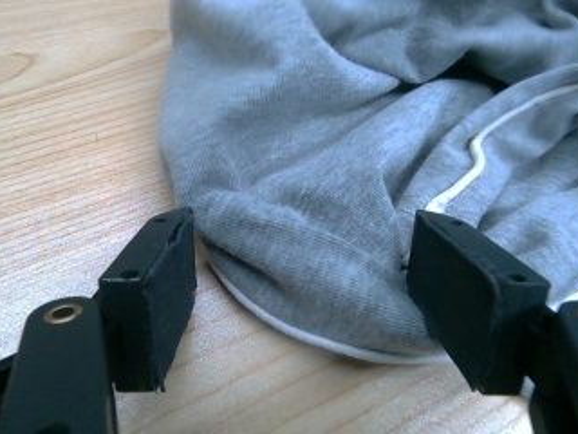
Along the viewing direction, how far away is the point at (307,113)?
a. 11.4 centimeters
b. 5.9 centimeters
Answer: a. 11.4 centimeters
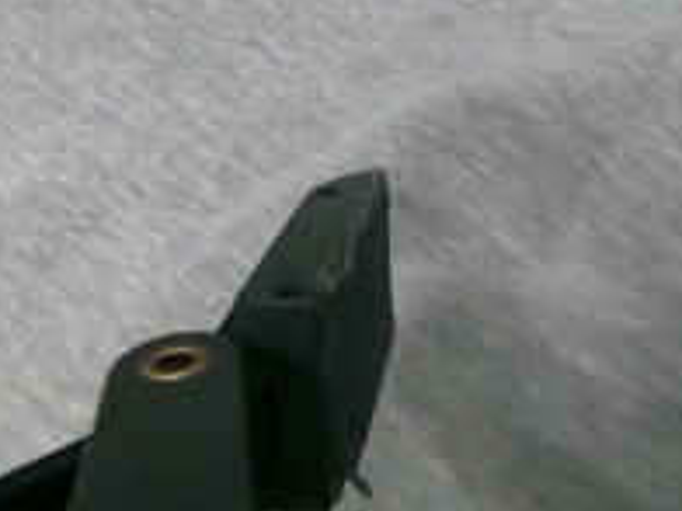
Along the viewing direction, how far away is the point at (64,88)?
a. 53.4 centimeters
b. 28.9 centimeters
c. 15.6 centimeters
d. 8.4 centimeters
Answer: c. 15.6 centimeters
